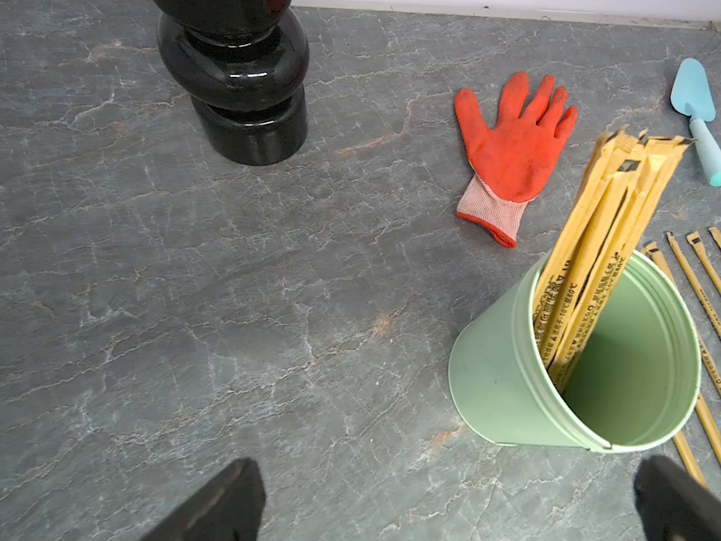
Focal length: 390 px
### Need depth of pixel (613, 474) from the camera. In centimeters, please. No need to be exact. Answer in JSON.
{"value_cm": 30}

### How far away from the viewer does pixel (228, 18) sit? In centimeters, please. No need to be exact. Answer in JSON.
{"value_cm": 26}

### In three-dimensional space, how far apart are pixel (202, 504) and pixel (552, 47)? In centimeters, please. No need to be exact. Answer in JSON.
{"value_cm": 59}

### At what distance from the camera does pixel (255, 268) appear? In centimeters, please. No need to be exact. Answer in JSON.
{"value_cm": 35}

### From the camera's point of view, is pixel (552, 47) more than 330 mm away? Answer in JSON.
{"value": true}

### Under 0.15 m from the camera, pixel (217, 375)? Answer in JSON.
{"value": false}

